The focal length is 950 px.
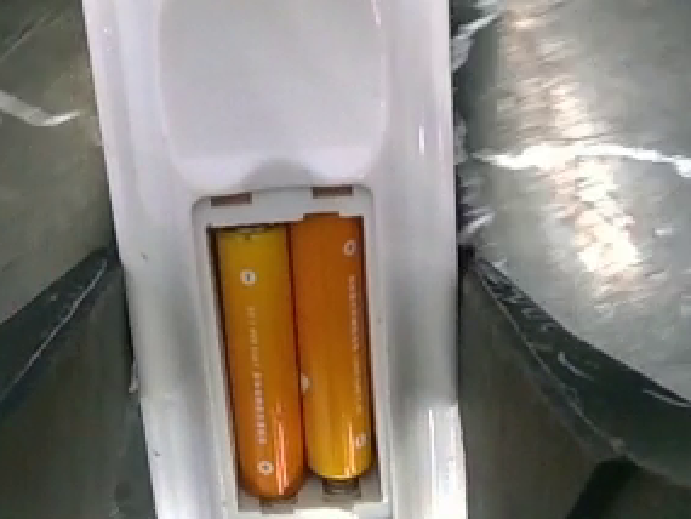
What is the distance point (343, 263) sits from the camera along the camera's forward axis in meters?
0.13

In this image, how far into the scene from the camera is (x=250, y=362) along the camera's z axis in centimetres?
13.9

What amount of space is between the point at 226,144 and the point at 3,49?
0.04 metres

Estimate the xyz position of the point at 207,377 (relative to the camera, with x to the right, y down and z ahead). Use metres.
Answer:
(-0.020, 0.017, 0.140)

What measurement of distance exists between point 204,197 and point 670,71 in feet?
0.24

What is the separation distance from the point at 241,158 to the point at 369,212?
0.02 meters

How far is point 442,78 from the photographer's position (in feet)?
0.41

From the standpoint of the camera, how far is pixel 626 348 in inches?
6.30

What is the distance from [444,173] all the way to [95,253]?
0.05m

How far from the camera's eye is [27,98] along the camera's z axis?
0.467 feet

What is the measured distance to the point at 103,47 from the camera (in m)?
0.12

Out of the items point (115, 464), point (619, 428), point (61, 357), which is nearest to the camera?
point (619, 428)

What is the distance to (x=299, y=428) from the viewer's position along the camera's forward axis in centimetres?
14.6

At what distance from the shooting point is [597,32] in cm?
14.0

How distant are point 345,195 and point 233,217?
0.02 meters

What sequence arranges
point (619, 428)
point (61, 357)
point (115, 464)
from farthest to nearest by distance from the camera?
1. point (115, 464)
2. point (61, 357)
3. point (619, 428)

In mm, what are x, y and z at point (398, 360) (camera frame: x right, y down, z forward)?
(8, 14, 140)

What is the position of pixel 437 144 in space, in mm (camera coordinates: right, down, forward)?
(12, -16, 129)

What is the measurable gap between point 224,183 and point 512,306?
42 mm

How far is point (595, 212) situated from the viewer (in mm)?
151

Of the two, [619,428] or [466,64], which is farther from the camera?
[466,64]

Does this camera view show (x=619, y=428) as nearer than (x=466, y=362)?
Yes
